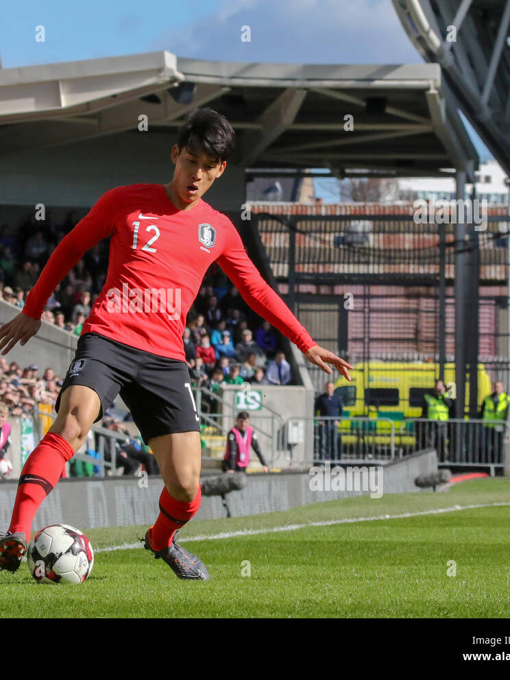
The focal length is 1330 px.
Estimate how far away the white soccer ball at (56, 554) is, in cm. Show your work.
Edge pixels: (26, 555), (94, 555)
Actual size ~ 32.8 cm
Size in pixels = 94 - 26 = 68 px
Distance from the camera = focal length * actual size / size in pixels = 1330 * 32.8 / 68 = 641.5 cm
